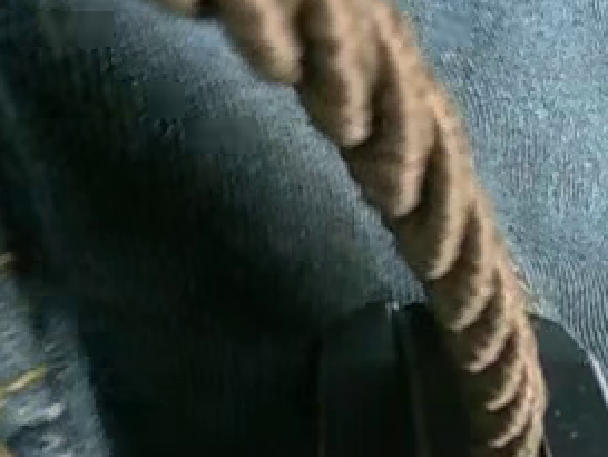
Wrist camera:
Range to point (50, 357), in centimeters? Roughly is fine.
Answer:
7 cm
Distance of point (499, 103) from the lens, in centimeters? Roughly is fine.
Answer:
11 cm
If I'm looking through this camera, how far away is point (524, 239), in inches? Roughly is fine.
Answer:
4 in
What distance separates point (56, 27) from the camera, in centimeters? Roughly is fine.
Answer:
8 cm
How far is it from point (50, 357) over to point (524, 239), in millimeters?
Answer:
61 mm
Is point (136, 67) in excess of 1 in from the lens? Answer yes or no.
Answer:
yes
